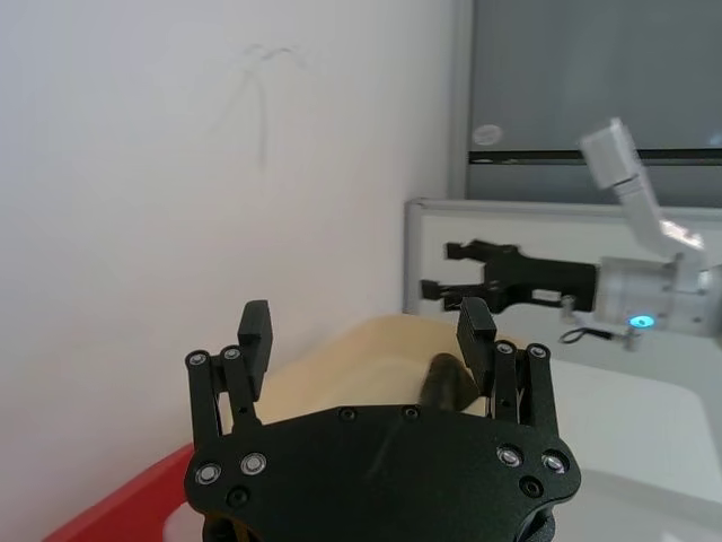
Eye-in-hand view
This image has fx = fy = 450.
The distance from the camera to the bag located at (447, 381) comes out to 0.555m.
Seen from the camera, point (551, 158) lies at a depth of 1.006m.
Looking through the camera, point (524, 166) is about 1.038m away.
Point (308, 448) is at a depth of 0.104m.
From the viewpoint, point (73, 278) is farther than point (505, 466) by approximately 0.270m.
